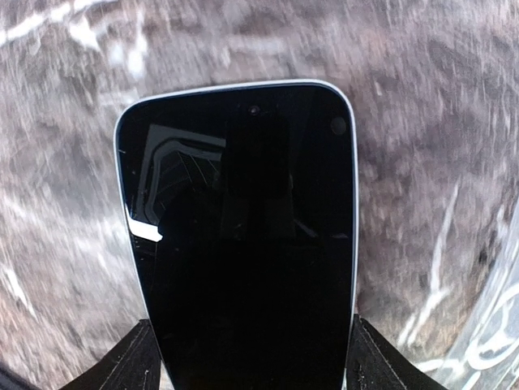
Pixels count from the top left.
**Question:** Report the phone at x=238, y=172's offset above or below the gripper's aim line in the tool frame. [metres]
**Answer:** 0.057 m up

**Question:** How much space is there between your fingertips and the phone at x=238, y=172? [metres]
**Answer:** 0.060 m

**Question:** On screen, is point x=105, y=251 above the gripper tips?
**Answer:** yes

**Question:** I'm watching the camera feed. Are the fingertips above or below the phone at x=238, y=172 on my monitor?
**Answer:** below

